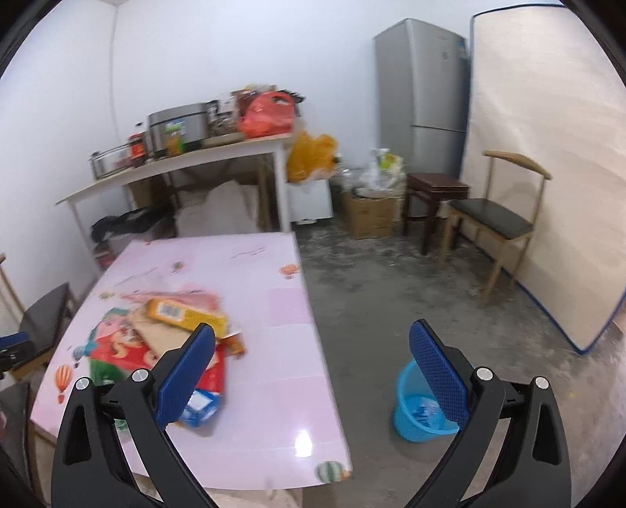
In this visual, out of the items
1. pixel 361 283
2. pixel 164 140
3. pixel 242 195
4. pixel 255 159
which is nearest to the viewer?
pixel 164 140

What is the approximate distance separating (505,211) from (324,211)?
3.962ft

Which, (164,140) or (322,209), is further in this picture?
(322,209)

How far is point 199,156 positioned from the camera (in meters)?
0.739

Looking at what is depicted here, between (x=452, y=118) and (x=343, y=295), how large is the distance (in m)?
1.514

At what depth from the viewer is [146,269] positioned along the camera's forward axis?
0.553 metres

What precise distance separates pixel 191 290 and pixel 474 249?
5.471ft

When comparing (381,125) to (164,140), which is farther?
(381,125)

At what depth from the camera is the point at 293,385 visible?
0.289 m

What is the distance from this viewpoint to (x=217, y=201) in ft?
4.423

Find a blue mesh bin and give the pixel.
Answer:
[421,410]

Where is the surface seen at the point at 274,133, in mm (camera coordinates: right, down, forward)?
(-158, -547, 943)

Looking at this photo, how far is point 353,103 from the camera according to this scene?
1.784m

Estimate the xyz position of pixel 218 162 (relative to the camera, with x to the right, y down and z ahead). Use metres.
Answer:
(-0.695, -0.734, 1.637)

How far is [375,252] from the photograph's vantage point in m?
1.430

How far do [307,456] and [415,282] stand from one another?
111.3 centimetres

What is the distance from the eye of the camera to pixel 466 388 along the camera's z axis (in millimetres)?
59

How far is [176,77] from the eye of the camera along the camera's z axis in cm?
140.1
